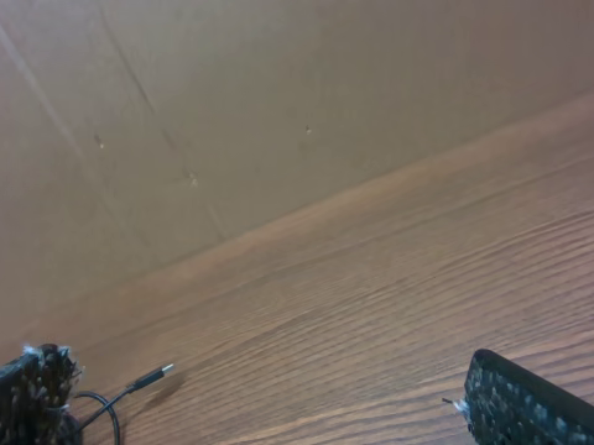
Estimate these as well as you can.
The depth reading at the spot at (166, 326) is 50.1 cm.
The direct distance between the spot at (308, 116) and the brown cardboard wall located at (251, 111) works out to 8.3 cm.
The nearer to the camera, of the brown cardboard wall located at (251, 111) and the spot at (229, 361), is the spot at (229, 361).
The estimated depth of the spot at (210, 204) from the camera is 63.1 cm.
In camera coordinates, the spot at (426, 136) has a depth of 60.3 cm.
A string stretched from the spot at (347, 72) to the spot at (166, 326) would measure 42.0 cm.
